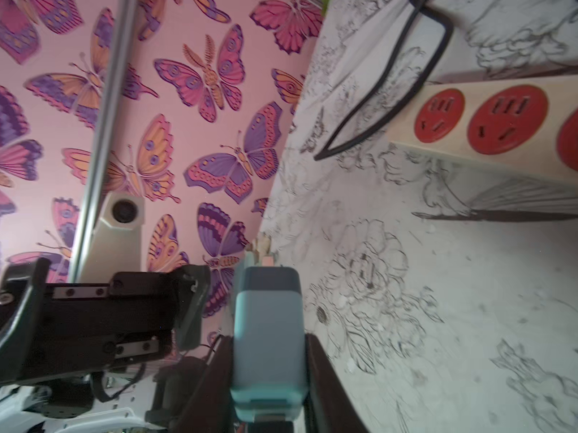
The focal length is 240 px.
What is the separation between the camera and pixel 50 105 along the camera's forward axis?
469 mm

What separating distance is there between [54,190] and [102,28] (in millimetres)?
344

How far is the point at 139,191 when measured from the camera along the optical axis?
0.563 metres

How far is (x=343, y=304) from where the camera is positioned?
0.275 metres

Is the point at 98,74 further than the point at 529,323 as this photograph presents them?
Yes

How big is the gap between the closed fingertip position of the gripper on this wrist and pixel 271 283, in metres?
0.024

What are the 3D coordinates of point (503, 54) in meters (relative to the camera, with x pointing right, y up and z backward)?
(0.153, 0.109, -0.187)

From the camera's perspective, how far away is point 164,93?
53.2cm

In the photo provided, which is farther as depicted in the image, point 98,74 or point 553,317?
point 98,74

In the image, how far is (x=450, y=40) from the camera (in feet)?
0.698

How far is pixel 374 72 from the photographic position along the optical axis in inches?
12.62

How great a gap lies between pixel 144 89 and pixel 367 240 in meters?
0.560

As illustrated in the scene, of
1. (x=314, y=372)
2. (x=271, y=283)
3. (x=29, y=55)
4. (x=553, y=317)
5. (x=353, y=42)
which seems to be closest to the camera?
(x=314, y=372)

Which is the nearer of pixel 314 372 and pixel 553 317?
pixel 314 372

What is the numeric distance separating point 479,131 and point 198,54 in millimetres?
581

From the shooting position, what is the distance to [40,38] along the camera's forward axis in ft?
1.447

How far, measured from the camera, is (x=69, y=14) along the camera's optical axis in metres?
0.449

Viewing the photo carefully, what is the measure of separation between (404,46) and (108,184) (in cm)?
61.8

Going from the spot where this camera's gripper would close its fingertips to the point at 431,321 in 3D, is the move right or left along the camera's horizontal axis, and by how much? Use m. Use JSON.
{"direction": "right", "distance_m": 0.111}

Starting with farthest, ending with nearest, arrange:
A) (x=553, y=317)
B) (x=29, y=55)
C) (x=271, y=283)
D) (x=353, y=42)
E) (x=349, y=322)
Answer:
(x=29, y=55) → (x=353, y=42) → (x=349, y=322) → (x=553, y=317) → (x=271, y=283)

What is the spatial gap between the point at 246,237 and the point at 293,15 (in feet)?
1.777

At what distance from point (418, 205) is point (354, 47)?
283mm

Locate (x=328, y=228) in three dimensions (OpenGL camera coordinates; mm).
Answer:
(52, -15, -335)

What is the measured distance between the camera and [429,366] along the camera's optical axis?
0.605ft

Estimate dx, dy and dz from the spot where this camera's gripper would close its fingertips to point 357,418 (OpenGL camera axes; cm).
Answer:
(2.4, 0.3, 3.4)

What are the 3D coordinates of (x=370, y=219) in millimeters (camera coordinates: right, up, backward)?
(85, -2, -268)

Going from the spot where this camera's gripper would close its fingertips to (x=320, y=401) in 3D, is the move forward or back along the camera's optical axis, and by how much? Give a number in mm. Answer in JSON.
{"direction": "back", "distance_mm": 27}
